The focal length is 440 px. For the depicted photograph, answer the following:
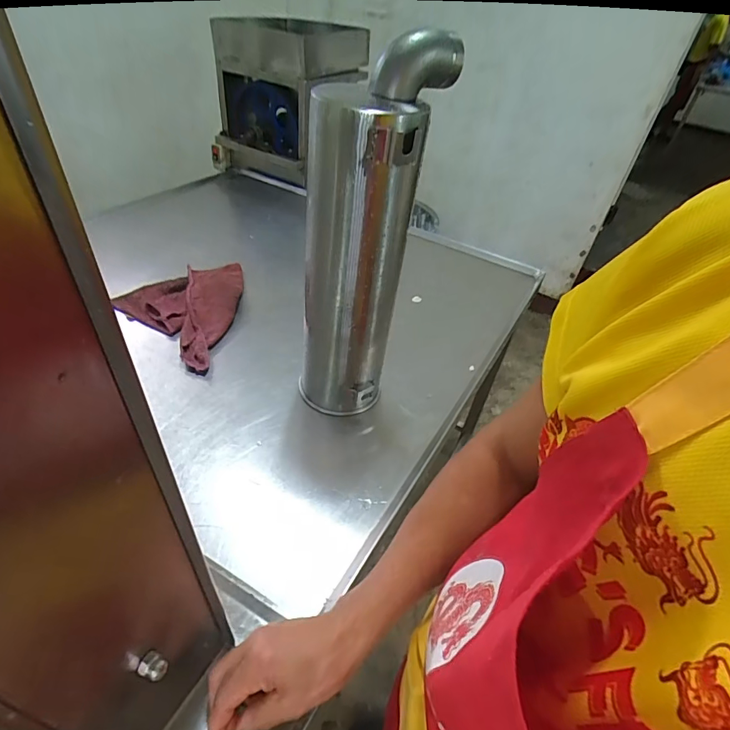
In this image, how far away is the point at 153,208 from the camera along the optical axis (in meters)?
1.257

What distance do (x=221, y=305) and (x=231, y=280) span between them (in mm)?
106

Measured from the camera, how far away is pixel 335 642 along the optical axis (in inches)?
15.22

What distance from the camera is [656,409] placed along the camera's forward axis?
18.9 cm

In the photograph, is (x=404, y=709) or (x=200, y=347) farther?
(x=200, y=347)

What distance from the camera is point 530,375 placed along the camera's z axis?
2156 mm

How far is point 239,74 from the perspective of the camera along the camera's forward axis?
1306 millimetres

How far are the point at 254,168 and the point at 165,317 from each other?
849mm

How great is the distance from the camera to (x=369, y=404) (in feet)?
2.507

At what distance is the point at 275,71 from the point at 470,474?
1268 millimetres

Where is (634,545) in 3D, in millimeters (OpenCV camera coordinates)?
(118, 79, 193)

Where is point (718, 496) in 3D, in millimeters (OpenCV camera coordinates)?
(131, 49, 163)

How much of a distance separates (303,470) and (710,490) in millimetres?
560

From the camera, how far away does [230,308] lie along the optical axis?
0.915 m

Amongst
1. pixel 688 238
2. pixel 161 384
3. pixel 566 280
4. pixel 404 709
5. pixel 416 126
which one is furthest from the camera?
pixel 566 280

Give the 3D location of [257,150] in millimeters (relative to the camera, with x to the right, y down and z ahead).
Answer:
(-342, -685, 1405)

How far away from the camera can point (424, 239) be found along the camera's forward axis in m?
1.249

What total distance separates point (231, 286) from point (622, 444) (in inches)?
35.44

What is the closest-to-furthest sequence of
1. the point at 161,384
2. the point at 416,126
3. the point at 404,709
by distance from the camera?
the point at 404,709, the point at 416,126, the point at 161,384

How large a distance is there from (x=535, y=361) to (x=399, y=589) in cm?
205.2

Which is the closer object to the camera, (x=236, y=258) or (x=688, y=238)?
(x=688, y=238)

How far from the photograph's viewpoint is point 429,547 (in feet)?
1.370
